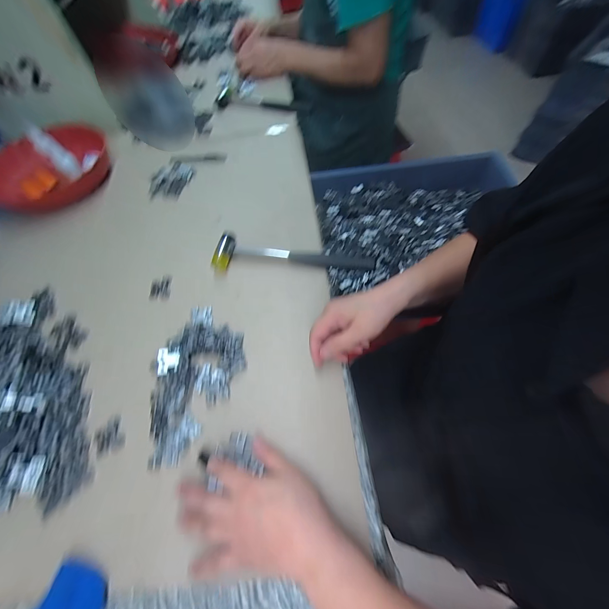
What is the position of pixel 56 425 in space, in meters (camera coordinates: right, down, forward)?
(-0.300, 0.147, 0.323)

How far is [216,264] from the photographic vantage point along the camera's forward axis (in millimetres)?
415

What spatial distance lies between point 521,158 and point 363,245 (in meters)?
1.474

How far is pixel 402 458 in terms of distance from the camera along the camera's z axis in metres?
0.355

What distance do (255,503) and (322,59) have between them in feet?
2.949

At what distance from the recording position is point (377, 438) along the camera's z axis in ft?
1.241

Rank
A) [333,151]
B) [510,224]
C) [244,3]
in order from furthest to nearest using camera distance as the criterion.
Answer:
[244,3] > [333,151] > [510,224]

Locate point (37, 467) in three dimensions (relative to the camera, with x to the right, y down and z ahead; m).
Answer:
(-0.303, 0.185, 0.303)

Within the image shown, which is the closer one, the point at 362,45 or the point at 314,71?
the point at 362,45

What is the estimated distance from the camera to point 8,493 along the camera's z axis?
0.288m

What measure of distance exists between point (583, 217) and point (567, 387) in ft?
0.356

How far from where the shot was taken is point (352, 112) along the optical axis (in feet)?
2.528

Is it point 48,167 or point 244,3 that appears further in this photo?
point 244,3

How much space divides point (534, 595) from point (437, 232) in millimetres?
660

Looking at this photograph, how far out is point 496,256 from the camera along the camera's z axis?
0.224 meters

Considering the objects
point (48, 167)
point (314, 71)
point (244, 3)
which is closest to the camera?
point (48, 167)

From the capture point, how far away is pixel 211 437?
31.1cm

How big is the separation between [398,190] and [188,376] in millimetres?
711

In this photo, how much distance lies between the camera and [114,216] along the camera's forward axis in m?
0.526

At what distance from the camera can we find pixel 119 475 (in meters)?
0.308

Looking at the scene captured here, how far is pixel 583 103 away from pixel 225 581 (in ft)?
6.575

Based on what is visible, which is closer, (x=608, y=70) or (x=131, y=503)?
(x=131, y=503)

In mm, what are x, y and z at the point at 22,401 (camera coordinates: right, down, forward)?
(-334, 115, 316)
